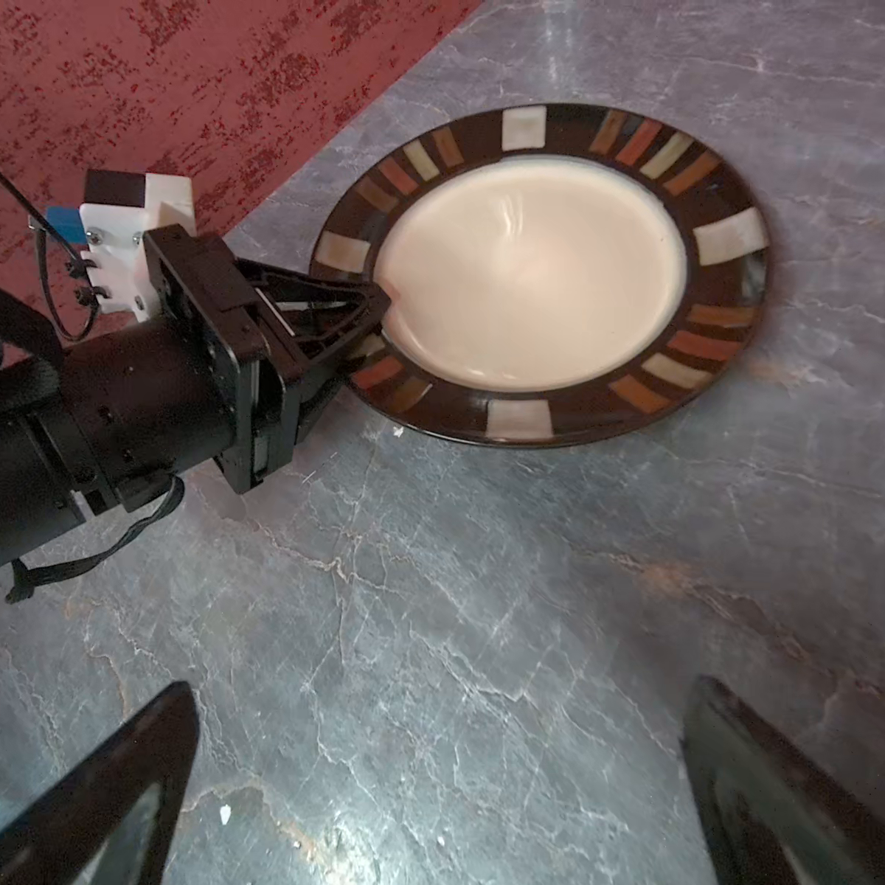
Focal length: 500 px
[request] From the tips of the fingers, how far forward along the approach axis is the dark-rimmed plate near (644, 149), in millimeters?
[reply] 246 millimeters in the pointing direction.
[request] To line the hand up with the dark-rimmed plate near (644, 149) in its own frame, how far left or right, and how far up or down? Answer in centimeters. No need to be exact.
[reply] Move the gripper 12 centimeters right and 9 centimeters up.
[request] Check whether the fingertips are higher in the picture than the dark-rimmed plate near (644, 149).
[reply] No.
